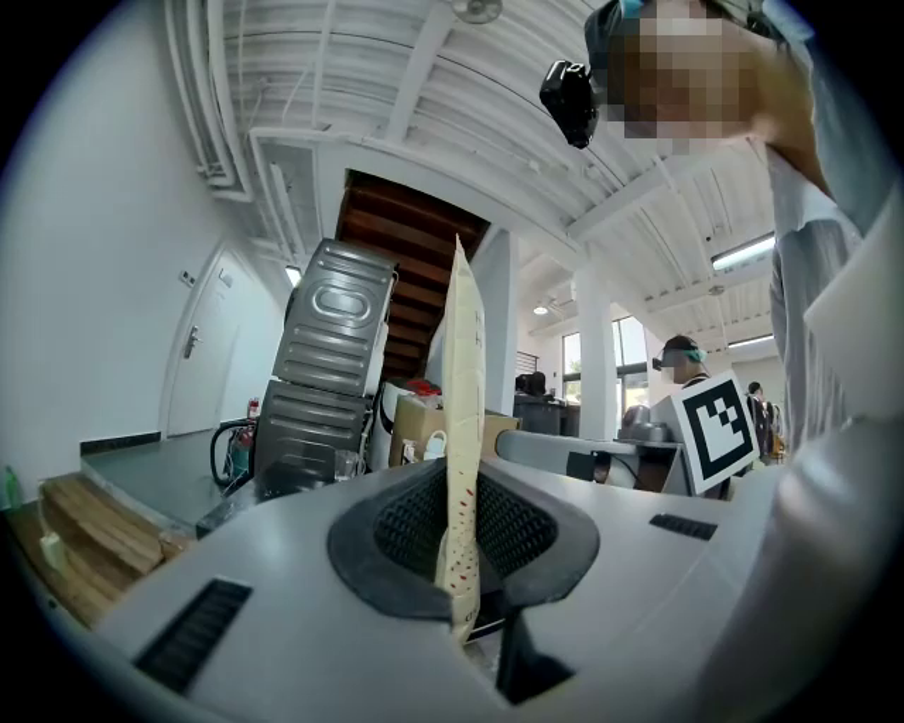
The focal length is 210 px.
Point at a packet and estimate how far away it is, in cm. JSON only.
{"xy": [464, 424], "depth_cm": 8.8}
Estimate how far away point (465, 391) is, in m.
0.094
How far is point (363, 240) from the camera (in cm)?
179.7
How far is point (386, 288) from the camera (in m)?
1.177
